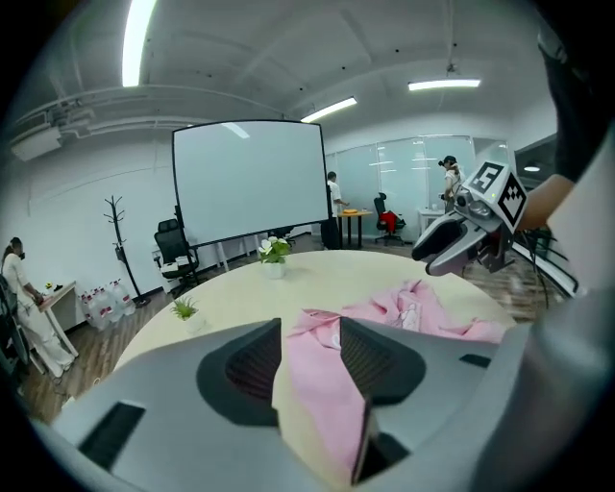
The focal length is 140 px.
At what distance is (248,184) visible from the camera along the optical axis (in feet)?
3.18

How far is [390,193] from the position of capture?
298.6 centimetres

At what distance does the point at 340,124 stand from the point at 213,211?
4.03 m

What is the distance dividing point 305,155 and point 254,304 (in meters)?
1.18

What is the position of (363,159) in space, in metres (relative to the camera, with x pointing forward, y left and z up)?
(3.110, -1.376, 2.183)

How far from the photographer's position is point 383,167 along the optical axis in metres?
2.90

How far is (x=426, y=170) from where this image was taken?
236.8cm

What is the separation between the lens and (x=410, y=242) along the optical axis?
9.696ft

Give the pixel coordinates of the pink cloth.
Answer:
(322, 390)

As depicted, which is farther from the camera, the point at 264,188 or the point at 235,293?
the point at 264,188

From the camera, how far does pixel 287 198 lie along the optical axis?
1.12 meters

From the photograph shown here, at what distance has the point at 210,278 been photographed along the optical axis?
7.416 ft

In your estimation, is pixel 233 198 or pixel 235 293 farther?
pixel 233 198

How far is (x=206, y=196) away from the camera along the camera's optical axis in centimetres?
86.6

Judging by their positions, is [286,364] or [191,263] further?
[191,263]

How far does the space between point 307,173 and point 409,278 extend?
1080 millimetres

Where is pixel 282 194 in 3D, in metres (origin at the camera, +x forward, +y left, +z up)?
(1.097, 0.195, 0.420)

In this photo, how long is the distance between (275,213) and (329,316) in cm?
98.0
